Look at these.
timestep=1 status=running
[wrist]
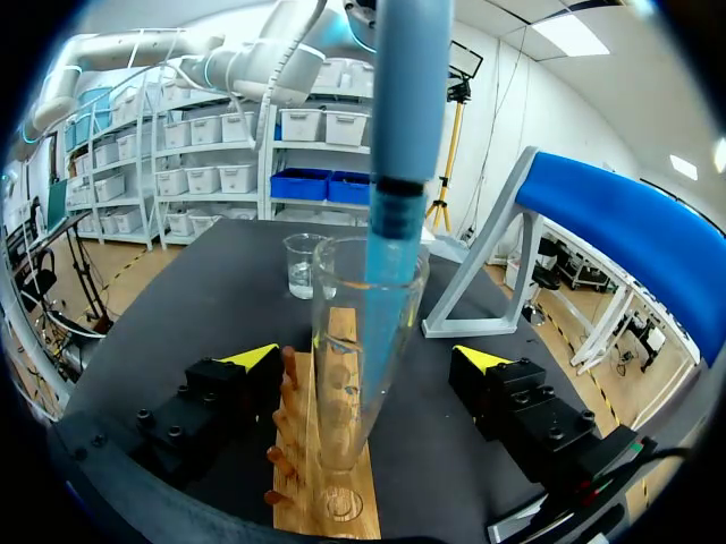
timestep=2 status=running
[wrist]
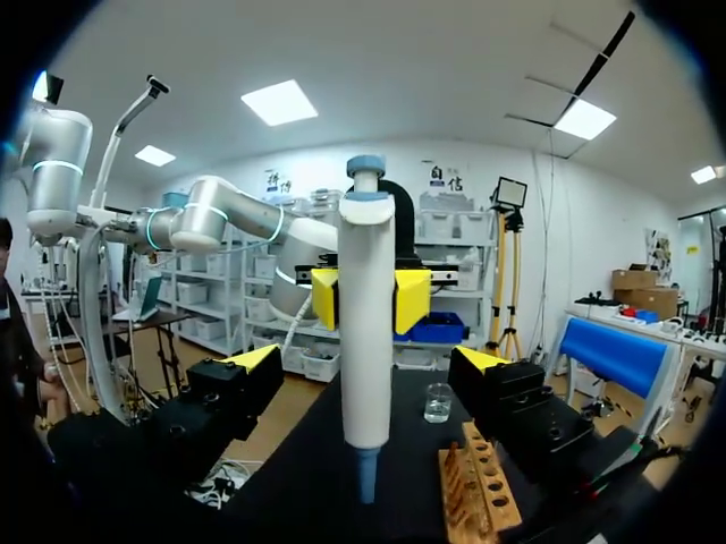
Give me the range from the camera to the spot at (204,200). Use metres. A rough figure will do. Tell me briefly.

0.4 m or so.

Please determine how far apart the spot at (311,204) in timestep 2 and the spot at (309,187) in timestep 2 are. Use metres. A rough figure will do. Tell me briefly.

Straight line: 0.7 m.

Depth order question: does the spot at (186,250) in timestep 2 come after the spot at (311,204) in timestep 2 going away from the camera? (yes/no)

no

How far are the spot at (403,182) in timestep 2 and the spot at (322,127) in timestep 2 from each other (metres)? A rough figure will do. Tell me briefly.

Somewhere around 1.1 m.

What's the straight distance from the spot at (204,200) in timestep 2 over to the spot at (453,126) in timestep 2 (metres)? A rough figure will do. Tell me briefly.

My estimate is 2.5 m.

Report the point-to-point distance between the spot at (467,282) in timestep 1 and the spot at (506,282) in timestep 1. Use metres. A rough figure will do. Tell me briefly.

About 2.2 m apart.

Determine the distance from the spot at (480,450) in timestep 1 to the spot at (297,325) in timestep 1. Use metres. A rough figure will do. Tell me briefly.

0.3 m

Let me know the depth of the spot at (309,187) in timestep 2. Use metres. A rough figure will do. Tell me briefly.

It's roughly 2.7 m from the lens.

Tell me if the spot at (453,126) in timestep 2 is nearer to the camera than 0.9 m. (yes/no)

no

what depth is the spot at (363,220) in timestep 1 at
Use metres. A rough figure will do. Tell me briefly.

2.1 m.

